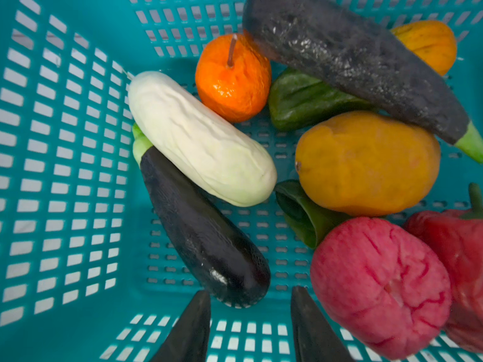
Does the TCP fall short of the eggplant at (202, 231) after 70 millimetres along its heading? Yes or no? no
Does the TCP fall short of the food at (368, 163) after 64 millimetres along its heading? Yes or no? no
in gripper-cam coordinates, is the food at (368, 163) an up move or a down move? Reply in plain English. In the camera picture, the vertical way to aim at the food at (368, 163) is up.
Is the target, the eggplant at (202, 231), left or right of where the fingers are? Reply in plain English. To line up with the eggplant at (202, 231), the gripper must shift left.
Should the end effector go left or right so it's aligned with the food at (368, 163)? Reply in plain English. For alignment with the food at (368, 163), the direction of travel is right.
